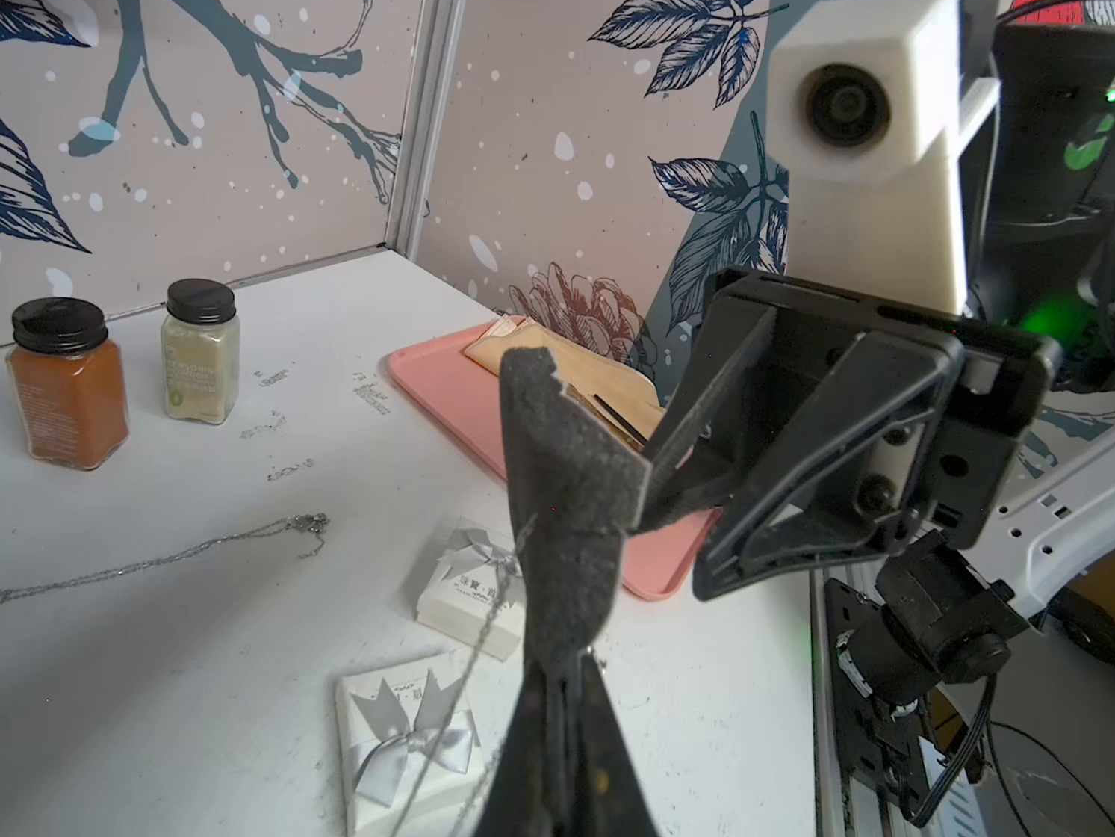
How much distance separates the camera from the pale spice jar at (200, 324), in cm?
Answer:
Depth: 37.3 cm.
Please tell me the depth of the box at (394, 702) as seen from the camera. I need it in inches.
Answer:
Close to 11.7 in.
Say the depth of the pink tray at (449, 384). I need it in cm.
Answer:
58.1 cm from the camera.
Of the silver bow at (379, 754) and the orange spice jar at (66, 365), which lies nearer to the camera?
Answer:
The silver bow is closer to the camera.
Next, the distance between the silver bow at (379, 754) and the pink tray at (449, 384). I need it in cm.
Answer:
Roughly 36.5 cm.
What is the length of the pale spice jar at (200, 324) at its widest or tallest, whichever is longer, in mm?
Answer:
Estimated 110 mm.
